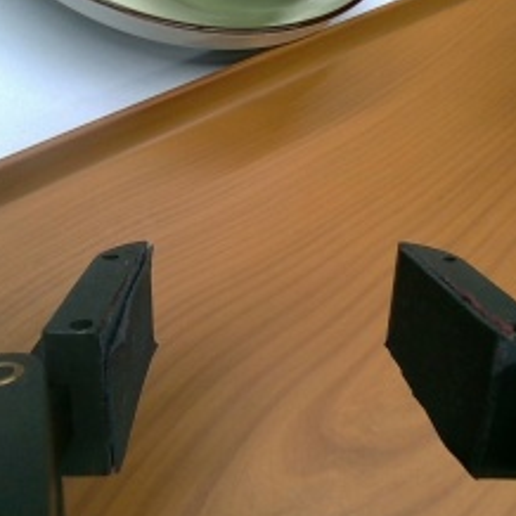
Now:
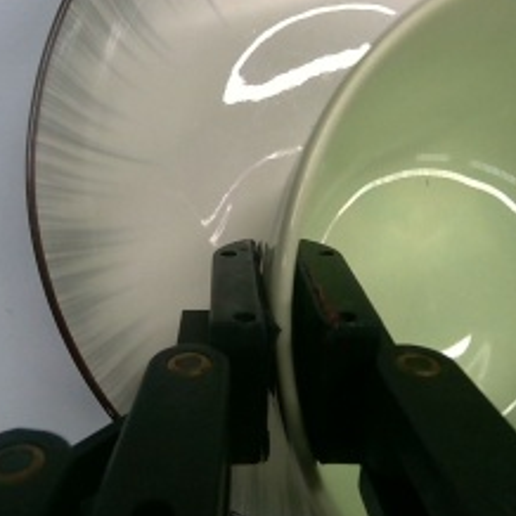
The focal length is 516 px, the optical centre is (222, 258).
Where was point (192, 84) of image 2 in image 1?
out of view
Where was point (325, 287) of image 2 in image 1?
on the gripper
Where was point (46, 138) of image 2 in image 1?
out of view
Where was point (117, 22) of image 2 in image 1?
out of view
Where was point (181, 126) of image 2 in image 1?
out of view
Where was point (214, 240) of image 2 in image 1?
out of view
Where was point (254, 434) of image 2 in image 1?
on the gripper
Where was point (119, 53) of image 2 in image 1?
out of view
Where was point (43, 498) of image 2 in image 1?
on the gripper
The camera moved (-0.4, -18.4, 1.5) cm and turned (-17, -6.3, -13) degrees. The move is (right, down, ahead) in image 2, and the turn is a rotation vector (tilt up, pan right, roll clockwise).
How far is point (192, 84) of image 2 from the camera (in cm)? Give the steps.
Same point in image 1: out of view, so can't triangulate
Depth ≈ 13.6 cm
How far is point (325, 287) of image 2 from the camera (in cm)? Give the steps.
Same point in image 1: it moves with the camera, so can't triangulate
Depth ≈ 8.6 cm
